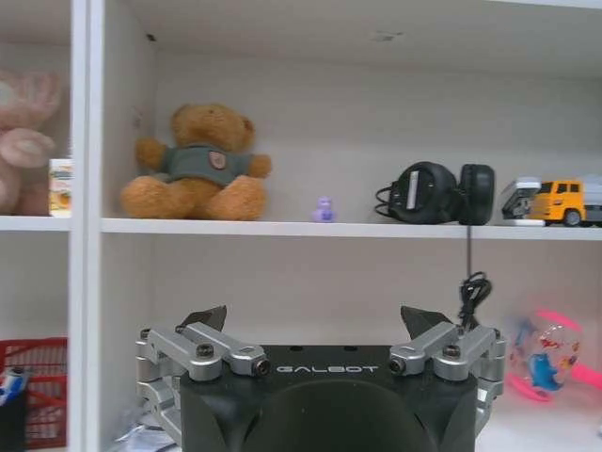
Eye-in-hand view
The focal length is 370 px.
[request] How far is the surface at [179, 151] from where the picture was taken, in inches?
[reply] Estimated at 23.9 inches.
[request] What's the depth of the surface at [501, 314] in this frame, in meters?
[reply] Maybe 0.786 meters.
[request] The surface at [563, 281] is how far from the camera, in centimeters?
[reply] Somewhere near 79.5 centimeters.
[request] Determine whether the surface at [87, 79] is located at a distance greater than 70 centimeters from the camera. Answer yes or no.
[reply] no
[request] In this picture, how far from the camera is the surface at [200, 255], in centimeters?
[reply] Close to 72.2 centimeters.
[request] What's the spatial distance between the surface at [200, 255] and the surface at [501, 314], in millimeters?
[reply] I get 647 millimeters.
